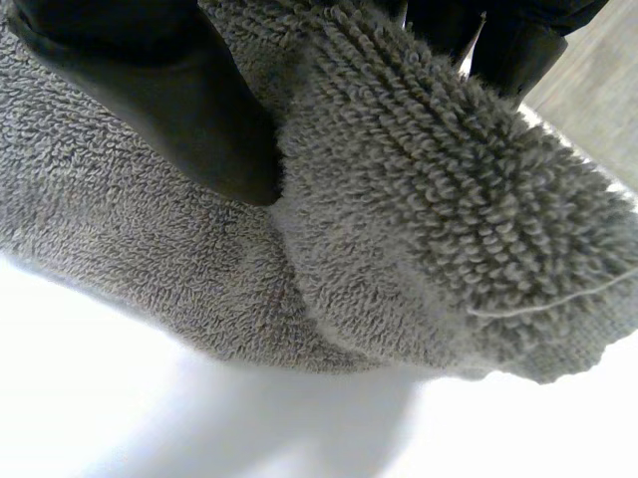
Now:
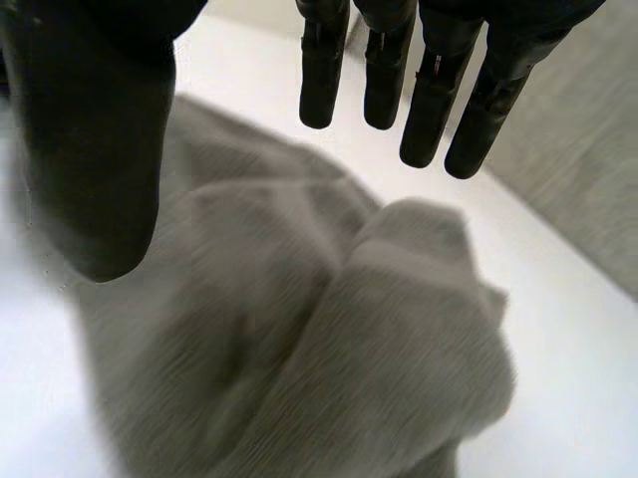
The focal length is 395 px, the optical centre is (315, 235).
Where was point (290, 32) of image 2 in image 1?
out of view
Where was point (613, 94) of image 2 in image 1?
out of view
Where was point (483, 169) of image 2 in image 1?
hidden
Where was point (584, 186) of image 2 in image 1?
[597, 82]
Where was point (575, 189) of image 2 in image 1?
[587, 86]
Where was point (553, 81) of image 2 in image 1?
out of view
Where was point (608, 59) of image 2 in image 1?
out of view
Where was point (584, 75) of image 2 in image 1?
out of view
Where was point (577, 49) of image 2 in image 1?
out of view
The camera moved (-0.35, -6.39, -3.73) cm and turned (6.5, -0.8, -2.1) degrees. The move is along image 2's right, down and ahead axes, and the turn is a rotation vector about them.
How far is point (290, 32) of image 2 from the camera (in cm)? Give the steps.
Same point in image 1: out of view, so can't triangulate
Estimated depth ≈ 85.1 cm
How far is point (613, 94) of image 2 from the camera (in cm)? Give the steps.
Same point in image 1: out of view, so can't triangulate
Estimated depth ≈ 56.6 cm
